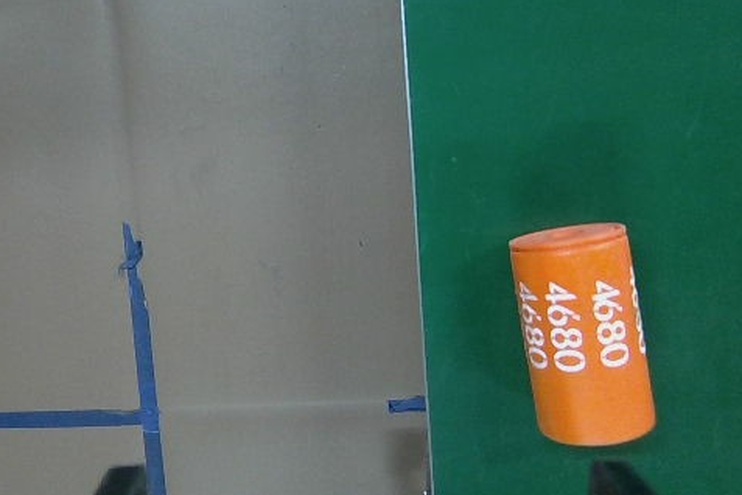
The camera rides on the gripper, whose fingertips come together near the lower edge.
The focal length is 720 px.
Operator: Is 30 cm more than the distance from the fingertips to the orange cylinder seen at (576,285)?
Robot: yes
